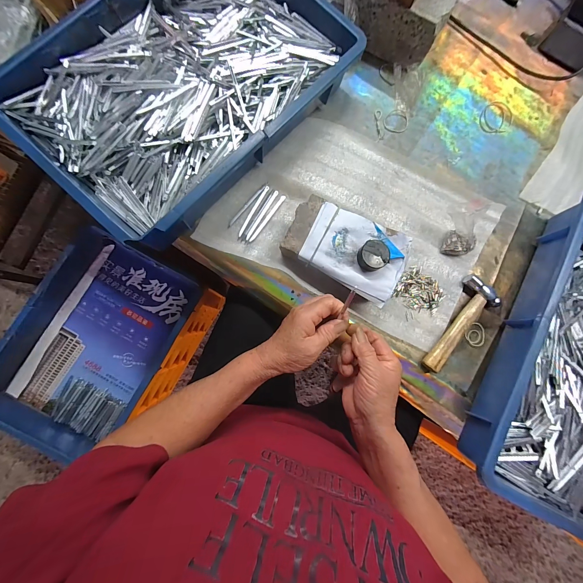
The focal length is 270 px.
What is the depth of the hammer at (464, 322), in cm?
41.3
